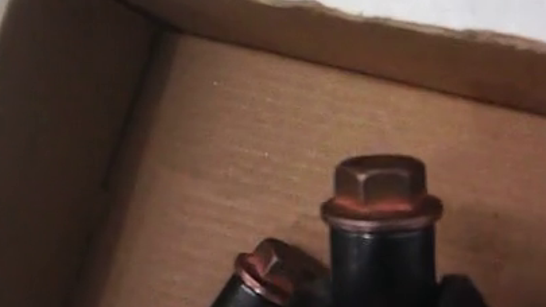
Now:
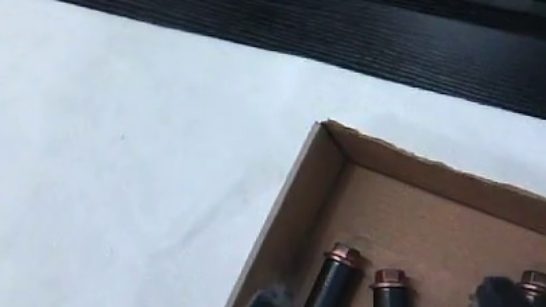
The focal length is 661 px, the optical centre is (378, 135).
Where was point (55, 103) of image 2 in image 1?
out of view
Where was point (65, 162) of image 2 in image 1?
out of view
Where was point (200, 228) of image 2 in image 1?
out of view
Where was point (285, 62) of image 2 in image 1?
out of view
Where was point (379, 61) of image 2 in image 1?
out of view
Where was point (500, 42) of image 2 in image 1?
out of view
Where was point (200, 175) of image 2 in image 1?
out of view
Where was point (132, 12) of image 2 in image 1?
out of view
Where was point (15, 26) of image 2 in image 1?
out of view
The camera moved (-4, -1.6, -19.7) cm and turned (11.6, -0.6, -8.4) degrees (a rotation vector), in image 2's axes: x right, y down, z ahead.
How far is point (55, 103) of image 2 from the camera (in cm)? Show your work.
Same point in image 1: out of view, so can't triangulate
Estimated depth ≈ 45.6 cm
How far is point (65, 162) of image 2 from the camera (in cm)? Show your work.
Same point in image 1: out of view, so can't triangulate
Estimated depth ≈ 43.6 cm
